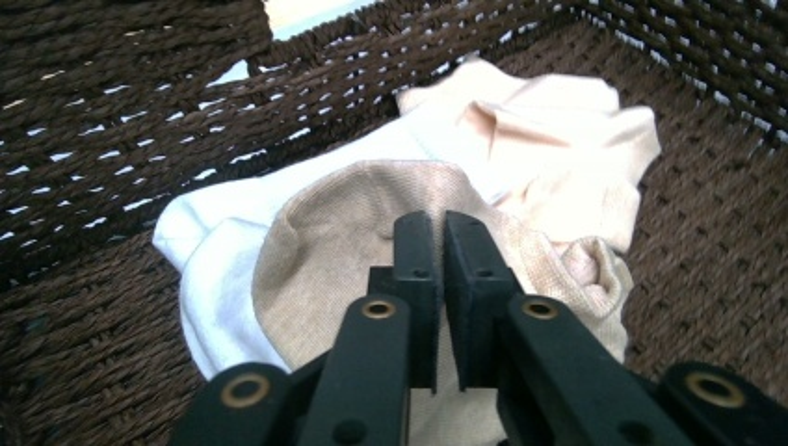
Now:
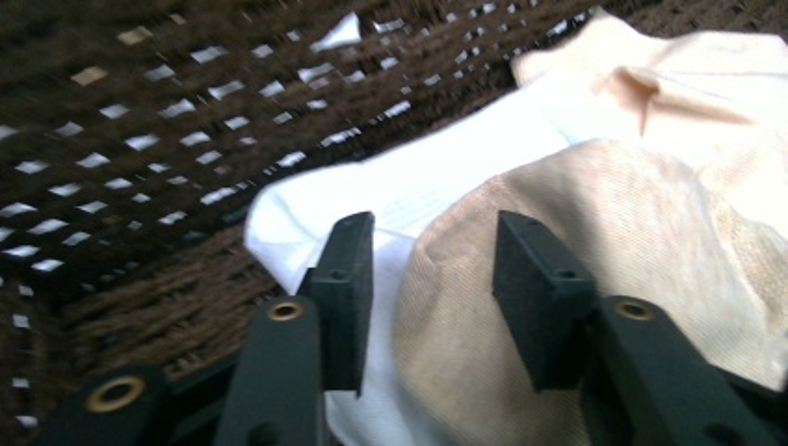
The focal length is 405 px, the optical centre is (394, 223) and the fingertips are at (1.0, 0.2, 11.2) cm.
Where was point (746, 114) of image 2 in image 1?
[562, 138]
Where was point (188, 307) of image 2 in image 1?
[103, 296]
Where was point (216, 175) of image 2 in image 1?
[131, 185]
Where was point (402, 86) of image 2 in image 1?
[300, 115]
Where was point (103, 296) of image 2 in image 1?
[27, 289]
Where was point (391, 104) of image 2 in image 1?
[292, 130]
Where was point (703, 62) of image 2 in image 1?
[540, 98]
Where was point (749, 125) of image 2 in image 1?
[568, 147]
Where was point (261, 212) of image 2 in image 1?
[168, 215]
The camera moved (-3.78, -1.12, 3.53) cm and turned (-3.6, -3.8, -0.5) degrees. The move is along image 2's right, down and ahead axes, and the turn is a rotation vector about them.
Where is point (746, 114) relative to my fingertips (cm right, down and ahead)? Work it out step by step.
Same point in image 1: (562, 138)
Lens distortion: small
With the camera's turn undone = (562, 138) rotated by (3.6, 3.8, 0.5) degrees = (598, 110)
Shift in x = 598 - 746 = -148 px
Pixels from centre = 598 - 394 = 204 px
Depth = (focal length × move right - pixels from centre × move ahead) / shift = (405 × (-3.78) - 204 × 3.53) / (-148) = (-1530.9 - 720.12) / (-148) = -2251.02 / (-148) = 15.2 cm
Right of the camera ≈ 13.4 cm
Down from the camera ≈ -4.1 cm
From the fingertips = (right, down, depth) - fingertips = (13.4, -4.1, 15.2) - (1.0, 0.2, 11.2) = (12.4, -4.3, 4.0) cm
Would closing now pinch that exact spot? no
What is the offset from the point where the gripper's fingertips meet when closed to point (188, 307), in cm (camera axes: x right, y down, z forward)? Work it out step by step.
Same point in image 1: (103, 296)
Lens distortion: small
With the camera's turn undone = (103, 296) rotated by (3.6, 3.8, 0.5) degrees = (144, 265)
Shift in x = 144 - 188 = -44 px
Pixels from centre = 144 - 394 = -250 px
Depth = (focal length × move right - pixels from centre × move ahead) / shift = (405 × (-3.78) - (-250) × 3.53) / (-44) = (-1530.9 - (-882.5)) / (-44) = -648.4 / (-44) = 14.7 cm
Right of the camera = (x - centre x) × depth / focal length = (188 - 394) × 14.7 / 405 = -7.5 cm
Down from the camera = (y - centre y) × depth / focal length = (307 - 223) × 14.7 / 405 = 3.0 cm
From the fingertips = (right, down, depth) - fingertips = (-7.5, 3.0, 14.7) - (1.0, 0.2, 11.2) = (-8.5, 2.8, 3.5) cm
Would closing now pinch that exact spot? no
